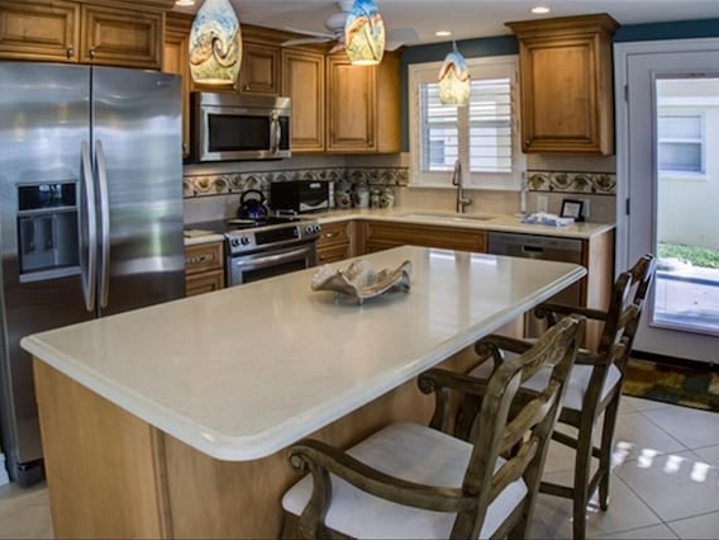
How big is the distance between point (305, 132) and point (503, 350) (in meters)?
3.14

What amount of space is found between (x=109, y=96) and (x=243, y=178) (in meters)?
1.89

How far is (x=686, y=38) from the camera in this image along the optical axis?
162 inches

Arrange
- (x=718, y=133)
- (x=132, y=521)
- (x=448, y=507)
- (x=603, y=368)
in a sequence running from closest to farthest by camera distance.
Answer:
(x=448, y=507) < (x=132, y=521) < (x=603, y=368) < (x=718, y=133)

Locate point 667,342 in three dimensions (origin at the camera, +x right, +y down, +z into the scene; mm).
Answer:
(2100, 496, 4417)

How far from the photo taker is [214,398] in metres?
1.35

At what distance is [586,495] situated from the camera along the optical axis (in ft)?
7.62

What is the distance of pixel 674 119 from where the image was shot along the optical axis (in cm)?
423

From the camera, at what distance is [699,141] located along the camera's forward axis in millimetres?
4134

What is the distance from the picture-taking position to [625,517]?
2.59m

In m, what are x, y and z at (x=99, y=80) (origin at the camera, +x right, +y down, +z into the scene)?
(-1.18, -0.86, 2.99)

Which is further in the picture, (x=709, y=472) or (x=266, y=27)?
(x=266, y=27)

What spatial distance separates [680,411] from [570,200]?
166 cm

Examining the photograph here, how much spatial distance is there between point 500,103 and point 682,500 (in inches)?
122

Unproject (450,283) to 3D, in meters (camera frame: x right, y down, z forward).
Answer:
(0.34, 0.05, 2.42)

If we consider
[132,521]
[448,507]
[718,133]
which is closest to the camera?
[448,507]

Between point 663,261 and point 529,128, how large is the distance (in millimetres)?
1290

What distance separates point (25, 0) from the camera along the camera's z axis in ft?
9.68

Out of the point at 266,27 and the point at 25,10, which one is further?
the point at 266,27

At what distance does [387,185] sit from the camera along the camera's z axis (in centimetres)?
557

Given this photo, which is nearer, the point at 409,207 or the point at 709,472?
the point at 709,472

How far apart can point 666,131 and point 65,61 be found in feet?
11.8

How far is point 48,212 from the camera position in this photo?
9.50ft
